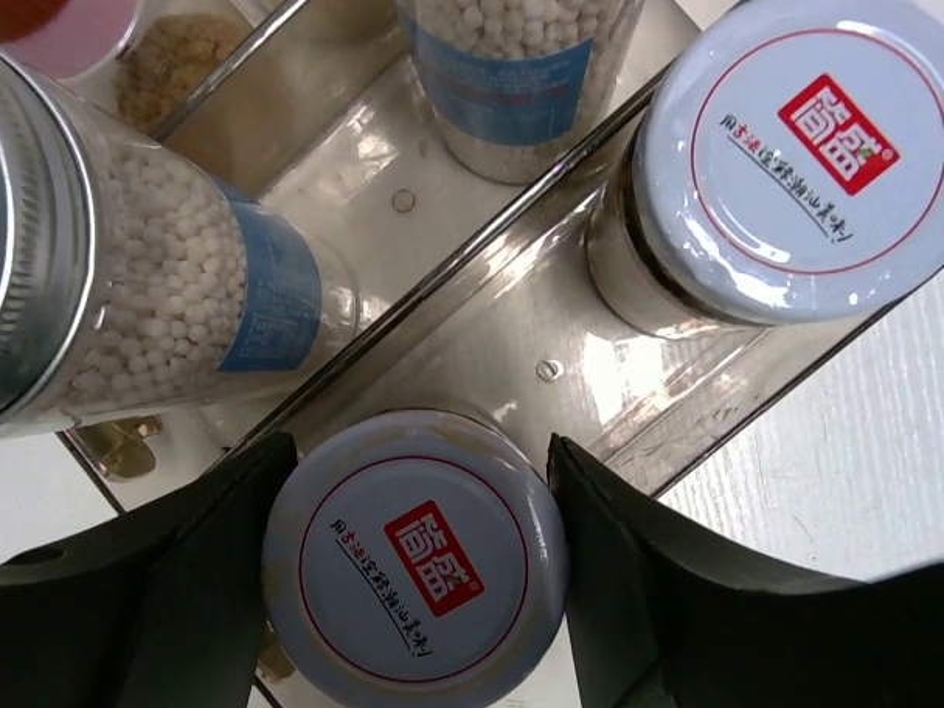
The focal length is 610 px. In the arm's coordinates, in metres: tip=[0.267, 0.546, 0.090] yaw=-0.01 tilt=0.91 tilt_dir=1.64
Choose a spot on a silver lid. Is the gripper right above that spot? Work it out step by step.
Silver lid: pixel (17, 201)
Spot straight below the gripper: (421, 449)
Error right in the picture ≈ -0.037 m
Error up in the picture ≈ 0.036 m
Picture right, in the arm's axes = (cos(yaw), sin(yaw)) = (cos(-0.01), sin(-0.01)) = (1.000, -0.010)
Picture up, in the arm's axes = (-sin(yaw), cos(yaw)) = (0.010, 1.000)
Move = error right × picture right + error up × picture up = -0.037 × (1.000, -0.010) + 0.036 × (0.010, 1.000) = (-0.037, 0.036) m
New position = tip + move = (0.267, 0.546) + (-0.037, 0.036) = (0.230, 0.582) m
Length of the move = √((-0.037)² + 0.036²) = 0.052 m
Lined up (within 0.02 m)? 0.052 ≥ 0.02, so no
